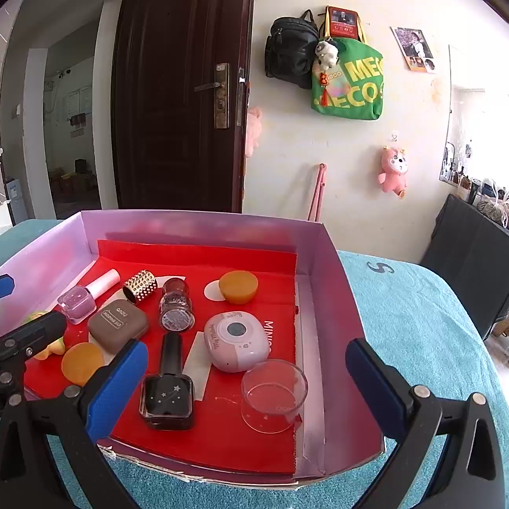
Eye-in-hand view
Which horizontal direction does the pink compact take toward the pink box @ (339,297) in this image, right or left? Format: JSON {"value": "right"}
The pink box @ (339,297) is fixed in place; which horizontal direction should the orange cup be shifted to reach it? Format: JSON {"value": "right"}
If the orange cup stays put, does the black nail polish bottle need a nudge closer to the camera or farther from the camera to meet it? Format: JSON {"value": "farther"}
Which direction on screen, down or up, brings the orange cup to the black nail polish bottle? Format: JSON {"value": "down"}
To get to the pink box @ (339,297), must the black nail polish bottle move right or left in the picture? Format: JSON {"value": "right"}
